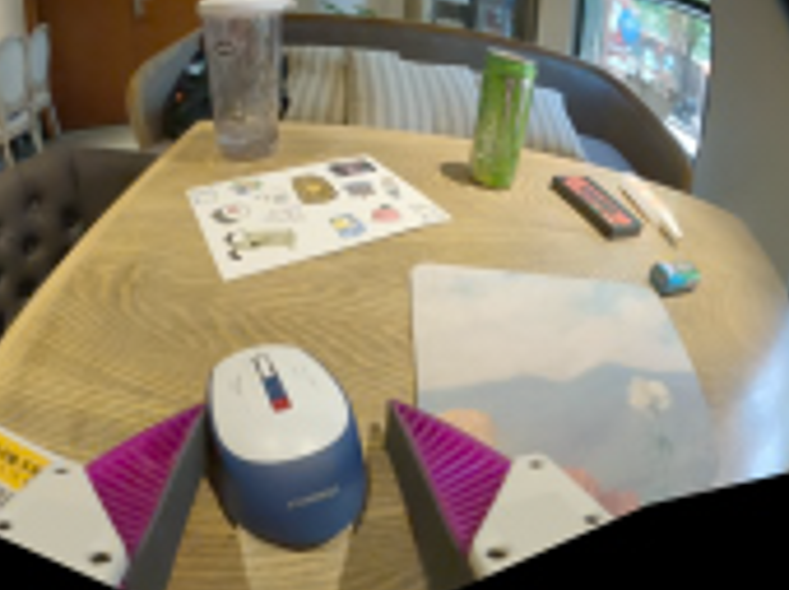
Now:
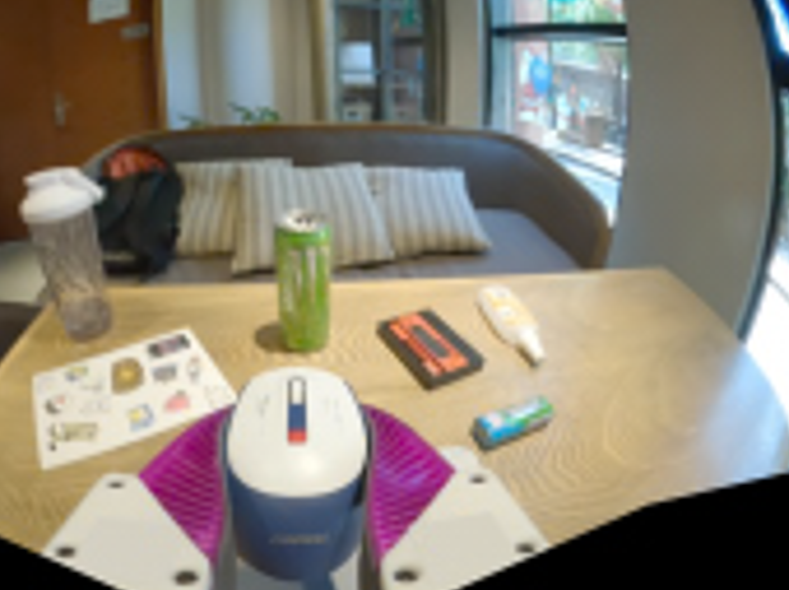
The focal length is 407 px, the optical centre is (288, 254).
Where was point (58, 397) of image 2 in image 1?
[228, 207]
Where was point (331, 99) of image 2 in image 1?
[426, 10]
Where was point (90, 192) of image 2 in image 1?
out of view
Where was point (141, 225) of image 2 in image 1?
hidden
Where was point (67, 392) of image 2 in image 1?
[239, 203]
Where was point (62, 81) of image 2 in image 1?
out of view
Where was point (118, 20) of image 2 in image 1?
out of view
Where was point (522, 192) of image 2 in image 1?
[613, 127]
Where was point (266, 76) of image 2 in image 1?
out of view
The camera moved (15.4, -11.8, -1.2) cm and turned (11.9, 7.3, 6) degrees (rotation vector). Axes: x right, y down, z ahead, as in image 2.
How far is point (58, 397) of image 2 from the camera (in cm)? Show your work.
In image 1: (228, 207)
Lens distortion: too large to triangulate
Depth by eye ≈ 38.3 cm
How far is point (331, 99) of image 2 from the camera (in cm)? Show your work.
In image 1: (426, 10)
Lens distortion: too large to triangulate
Depth by eye ≈ 250.3 cm
